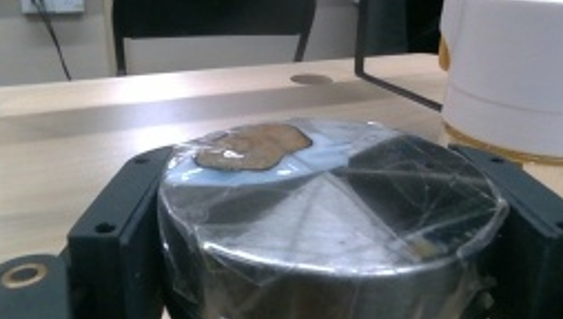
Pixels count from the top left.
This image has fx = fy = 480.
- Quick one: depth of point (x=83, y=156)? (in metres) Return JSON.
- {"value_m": 0.452}
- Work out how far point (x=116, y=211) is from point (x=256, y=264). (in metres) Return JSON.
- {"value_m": 0.029}
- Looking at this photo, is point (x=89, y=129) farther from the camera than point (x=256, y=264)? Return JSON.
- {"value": true}
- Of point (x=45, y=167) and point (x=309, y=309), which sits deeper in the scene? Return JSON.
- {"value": "point (x=45, y=167)"}
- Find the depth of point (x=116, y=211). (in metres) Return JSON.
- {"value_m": 0.082}
